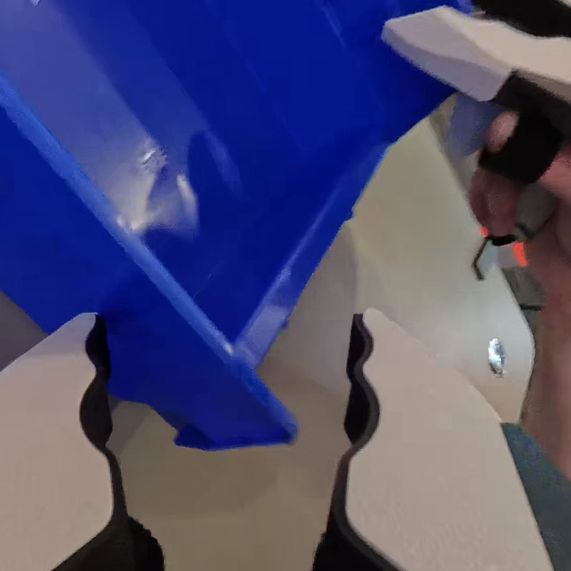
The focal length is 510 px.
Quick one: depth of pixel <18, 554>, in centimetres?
5.9 centimetres.
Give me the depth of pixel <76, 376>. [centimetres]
9.4 centimetres.
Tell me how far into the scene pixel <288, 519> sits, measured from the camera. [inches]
10.0 inches.
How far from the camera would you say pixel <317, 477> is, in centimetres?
27.6 centimetres.
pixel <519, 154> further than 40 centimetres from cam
No.
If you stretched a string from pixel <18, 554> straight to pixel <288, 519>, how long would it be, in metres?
0.217 metres.
